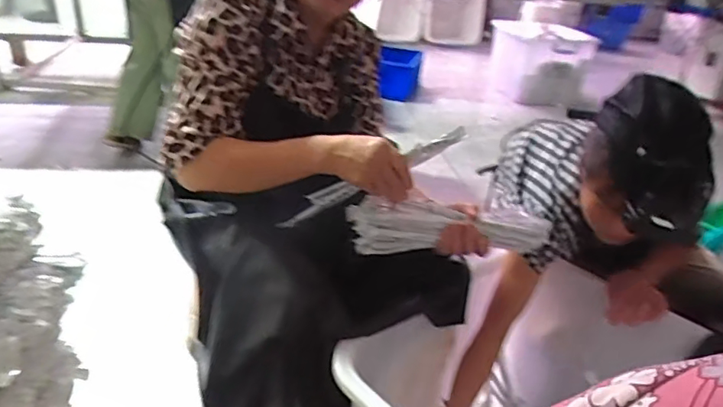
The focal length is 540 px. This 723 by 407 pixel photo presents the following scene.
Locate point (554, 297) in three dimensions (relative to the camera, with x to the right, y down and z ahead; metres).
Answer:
(0.376, 0.182, 1.047)

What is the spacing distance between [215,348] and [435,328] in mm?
363

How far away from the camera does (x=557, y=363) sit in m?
1.099

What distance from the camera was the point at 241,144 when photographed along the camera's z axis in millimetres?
898

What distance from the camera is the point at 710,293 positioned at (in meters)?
0.957

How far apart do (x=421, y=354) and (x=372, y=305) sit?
160 millimetres

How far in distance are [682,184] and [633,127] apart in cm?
10.1

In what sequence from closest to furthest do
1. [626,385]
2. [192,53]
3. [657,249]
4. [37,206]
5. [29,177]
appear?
[626,385] → [192,53] → [657,249] → [37,206] → [29,177]

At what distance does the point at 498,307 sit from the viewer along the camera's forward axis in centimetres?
96.4

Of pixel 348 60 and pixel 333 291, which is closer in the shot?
pixel 333 291

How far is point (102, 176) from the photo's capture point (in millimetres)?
2100

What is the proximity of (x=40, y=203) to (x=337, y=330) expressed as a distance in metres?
1.556

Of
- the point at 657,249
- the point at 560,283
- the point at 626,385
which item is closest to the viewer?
the point at 626,385

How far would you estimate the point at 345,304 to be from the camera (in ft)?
2.751

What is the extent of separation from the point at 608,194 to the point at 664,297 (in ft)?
0.868

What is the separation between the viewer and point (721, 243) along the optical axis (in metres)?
1.435

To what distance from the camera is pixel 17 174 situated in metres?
2.168

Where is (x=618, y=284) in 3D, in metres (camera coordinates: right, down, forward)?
(0.433, 0.137, 0.905)

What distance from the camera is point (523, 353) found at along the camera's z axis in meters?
1.088

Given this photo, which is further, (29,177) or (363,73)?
(29,177)

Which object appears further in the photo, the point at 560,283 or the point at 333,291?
the point at 560,283

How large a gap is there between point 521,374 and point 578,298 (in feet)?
0.641

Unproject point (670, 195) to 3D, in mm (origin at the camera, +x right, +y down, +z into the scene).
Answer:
(421, -11, 732)
